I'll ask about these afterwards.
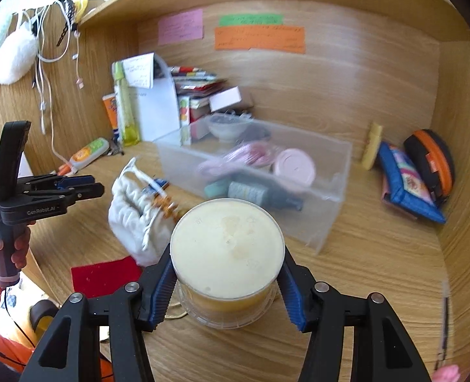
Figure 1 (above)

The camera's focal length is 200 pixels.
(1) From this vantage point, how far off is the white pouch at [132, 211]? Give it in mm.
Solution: 153 mm
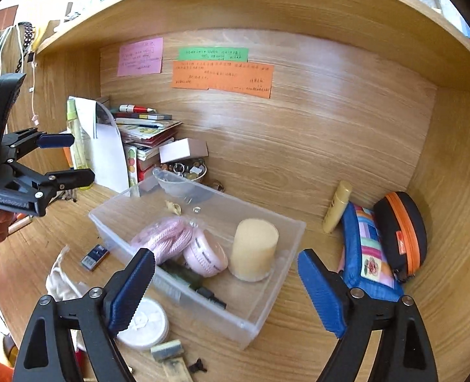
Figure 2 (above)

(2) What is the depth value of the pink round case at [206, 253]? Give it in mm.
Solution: 216 mm
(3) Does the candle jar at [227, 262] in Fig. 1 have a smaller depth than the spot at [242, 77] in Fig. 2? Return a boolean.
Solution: True
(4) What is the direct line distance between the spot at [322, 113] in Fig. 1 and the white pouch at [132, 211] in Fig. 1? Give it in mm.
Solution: 406 mm
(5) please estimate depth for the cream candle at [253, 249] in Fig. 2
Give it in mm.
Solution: 224 mm
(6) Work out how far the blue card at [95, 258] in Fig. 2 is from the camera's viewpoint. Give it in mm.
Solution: 235 mm
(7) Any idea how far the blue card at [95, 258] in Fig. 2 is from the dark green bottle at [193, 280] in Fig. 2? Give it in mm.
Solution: 166 mm
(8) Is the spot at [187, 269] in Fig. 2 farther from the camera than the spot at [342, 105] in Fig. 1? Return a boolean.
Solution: False
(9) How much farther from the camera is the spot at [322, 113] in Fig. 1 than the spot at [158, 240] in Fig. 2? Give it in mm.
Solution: 188 mm
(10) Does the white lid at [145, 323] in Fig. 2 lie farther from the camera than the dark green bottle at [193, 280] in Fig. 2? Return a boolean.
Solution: False
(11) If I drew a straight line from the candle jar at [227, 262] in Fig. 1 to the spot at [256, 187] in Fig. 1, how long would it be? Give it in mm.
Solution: 134 mm
